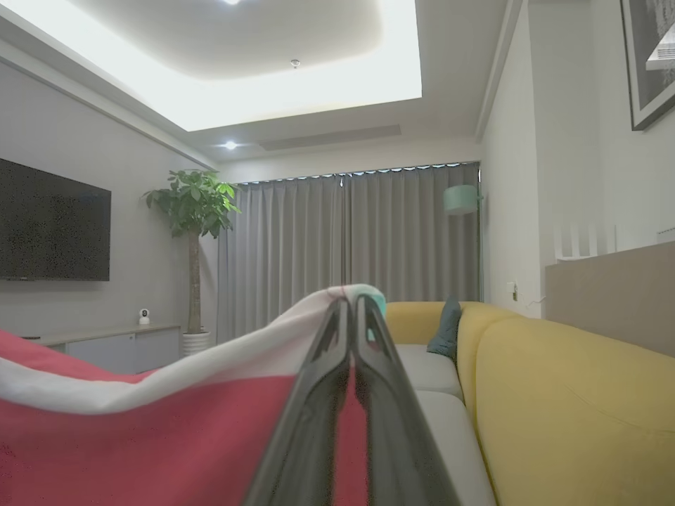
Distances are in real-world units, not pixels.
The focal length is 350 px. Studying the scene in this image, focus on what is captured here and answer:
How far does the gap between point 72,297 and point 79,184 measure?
2.746 ft

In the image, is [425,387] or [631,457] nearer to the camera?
[631,457]

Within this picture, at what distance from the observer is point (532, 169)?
5.561 ft

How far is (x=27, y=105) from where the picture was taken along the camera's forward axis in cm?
243.0

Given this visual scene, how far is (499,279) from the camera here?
8.369 feet

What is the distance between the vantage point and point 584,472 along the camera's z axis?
0.36 m

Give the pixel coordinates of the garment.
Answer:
(111, 449)

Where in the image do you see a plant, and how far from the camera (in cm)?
(190, 211), 348.8 cm

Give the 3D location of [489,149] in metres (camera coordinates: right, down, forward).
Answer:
(1.319, -0.901, 3.033)

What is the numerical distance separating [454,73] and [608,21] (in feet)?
4.30

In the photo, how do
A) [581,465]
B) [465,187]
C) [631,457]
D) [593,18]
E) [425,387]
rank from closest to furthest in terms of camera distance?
1. [631,457]
2. [581,465]
3. [425,387]
4. [593,18]
5. [465,187]

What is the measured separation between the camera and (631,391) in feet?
1.26

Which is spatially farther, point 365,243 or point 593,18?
point 365,243

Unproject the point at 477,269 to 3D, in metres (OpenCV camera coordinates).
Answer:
(1.438, 0.171, 3.514)

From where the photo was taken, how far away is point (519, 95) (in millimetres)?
1975

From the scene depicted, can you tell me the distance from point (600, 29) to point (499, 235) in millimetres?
1356

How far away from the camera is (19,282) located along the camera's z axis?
87.23 inches

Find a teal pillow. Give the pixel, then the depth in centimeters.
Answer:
(444, 329), 224.3 centimeters

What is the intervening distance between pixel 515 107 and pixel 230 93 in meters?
2.28

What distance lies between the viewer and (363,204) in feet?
12.89
